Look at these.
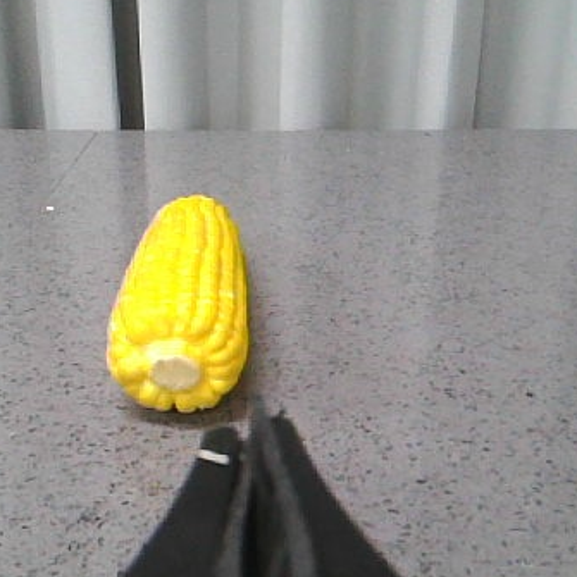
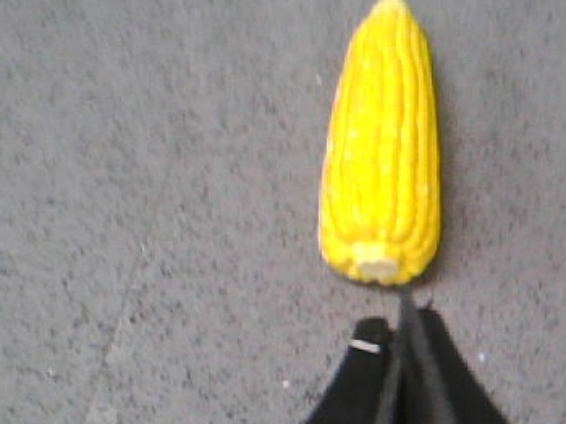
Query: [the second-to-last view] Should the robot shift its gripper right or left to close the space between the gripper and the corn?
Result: Left
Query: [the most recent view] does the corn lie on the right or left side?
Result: Right
